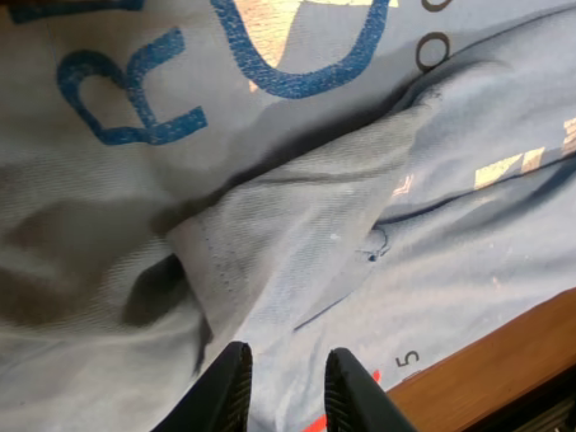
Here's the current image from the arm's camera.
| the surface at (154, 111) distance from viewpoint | 4.5 in |
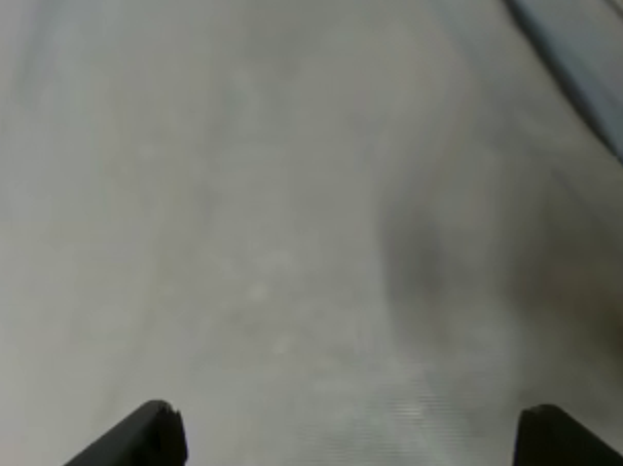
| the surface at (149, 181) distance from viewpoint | 6.5 in |
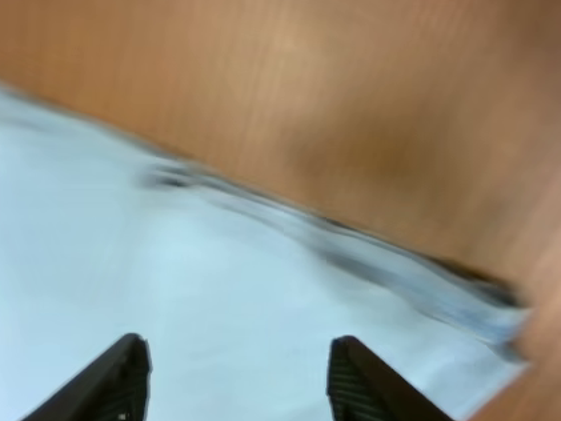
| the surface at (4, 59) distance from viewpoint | 7.3 in |
